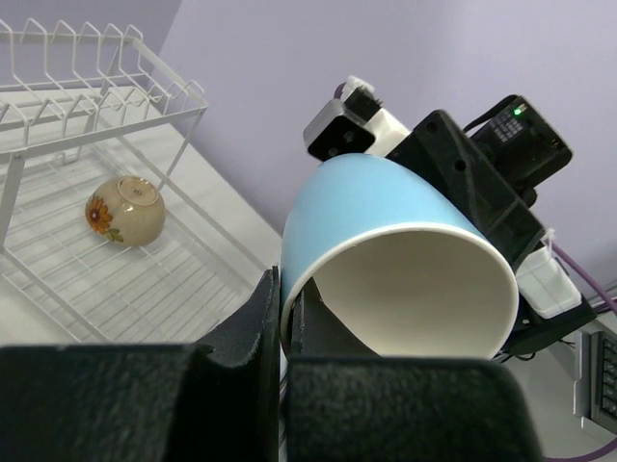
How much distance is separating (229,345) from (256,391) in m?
0.024

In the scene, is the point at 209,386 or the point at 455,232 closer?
the point at 209,386

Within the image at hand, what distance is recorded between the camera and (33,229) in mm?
543

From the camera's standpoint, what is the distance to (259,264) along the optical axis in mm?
775

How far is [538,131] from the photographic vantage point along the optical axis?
0.937 feet

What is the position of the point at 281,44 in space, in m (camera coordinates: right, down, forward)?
(-0.051, -0.386, 0.765)

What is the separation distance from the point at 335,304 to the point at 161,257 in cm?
53.8

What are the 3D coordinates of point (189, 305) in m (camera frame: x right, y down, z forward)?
(-0.195, 0.120, 0.624)

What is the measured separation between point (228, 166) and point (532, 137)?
745 millimetres

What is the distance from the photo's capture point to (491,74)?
64.3 cm

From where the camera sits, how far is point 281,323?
3.61 inches

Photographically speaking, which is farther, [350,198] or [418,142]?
[418,142]

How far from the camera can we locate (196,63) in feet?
2.820

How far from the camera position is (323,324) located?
0.297 feet

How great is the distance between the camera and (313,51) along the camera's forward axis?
746mm

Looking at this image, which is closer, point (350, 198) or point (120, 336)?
point (350, 198)

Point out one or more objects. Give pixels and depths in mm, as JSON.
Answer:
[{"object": "flowered bowl", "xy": [124, 209], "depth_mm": 539}]

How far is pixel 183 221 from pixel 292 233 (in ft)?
2.078
